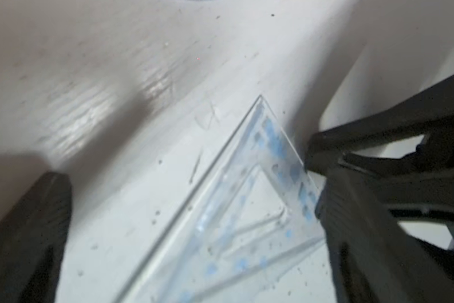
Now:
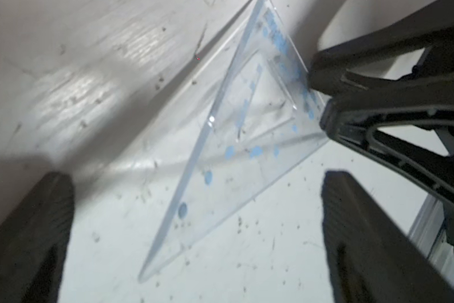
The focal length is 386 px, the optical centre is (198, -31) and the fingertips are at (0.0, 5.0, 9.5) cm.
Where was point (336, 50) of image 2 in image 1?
[333, 134]
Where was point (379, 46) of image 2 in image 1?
[375, 132]
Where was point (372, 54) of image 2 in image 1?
[369, 139]
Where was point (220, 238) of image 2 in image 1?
out of view
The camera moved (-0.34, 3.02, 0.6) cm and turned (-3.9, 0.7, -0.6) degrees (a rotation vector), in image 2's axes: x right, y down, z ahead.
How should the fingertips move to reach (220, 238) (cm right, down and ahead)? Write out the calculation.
Match in image 1: out of view, so can't triangulate
Depth ~ 13.7 cm
Right of the camera ~ 0.8 cm
Down from the camera ~ 9.0 cm
Offset = (right, down, depth) - fingertips = (0.8, 9.0, 13.7) - (0.0, 5.0, 9.5) = (0.8, 4.0, 4.2) cm
Is that point where the fingertips would close? no
